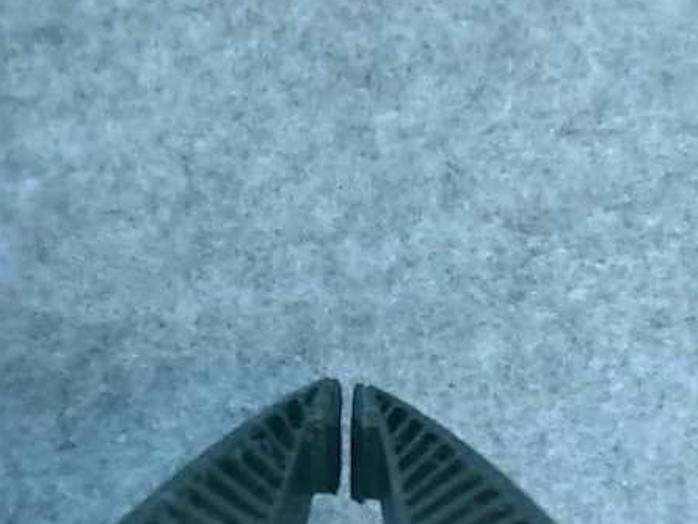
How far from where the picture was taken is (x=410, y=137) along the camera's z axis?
147 mm

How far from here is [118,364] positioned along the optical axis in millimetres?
141

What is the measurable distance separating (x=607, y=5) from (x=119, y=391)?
0.424 ft

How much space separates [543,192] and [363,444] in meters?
0.066

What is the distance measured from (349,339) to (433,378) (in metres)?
0.018

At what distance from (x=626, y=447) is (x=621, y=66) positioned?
0.260 ft

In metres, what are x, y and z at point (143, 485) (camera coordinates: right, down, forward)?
(-0.039, 0.042, 0.137)

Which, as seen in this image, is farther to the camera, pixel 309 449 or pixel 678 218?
pixel 678 218

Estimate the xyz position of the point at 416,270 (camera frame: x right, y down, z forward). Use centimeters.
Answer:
(1.4, 0.2, 14.2)

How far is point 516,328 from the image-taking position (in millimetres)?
139

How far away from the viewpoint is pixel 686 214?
5.60 inches

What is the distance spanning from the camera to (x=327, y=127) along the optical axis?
0.148m

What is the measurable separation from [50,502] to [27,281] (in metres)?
0.043

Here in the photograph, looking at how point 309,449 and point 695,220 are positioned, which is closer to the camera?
point 309,449

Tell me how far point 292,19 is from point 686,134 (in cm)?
8.7

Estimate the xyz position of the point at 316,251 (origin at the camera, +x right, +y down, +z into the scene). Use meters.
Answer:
(-0.007, -0.002, 0.144)

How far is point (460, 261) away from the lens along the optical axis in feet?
0.467

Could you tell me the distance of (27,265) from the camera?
5.71 inches

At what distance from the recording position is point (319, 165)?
0.147m

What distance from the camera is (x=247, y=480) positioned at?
0.101m
